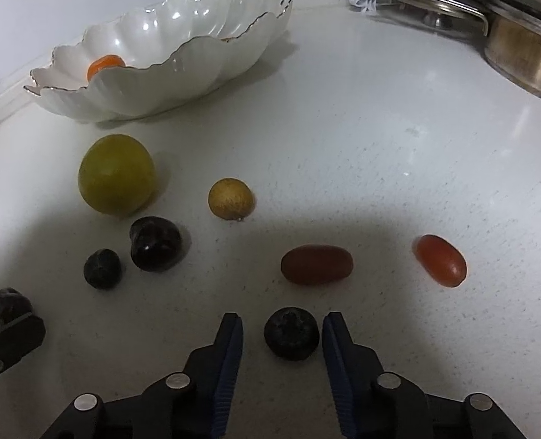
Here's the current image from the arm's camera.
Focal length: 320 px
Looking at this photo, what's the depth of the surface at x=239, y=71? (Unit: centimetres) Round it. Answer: about 24 cm
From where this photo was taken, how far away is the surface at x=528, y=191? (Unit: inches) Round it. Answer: about 6 in
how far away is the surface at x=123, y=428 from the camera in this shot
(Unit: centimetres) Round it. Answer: about 6 cm
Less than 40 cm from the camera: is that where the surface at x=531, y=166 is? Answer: yes
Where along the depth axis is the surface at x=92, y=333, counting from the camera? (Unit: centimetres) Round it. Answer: about 13 cm
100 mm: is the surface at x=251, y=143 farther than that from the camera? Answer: yes
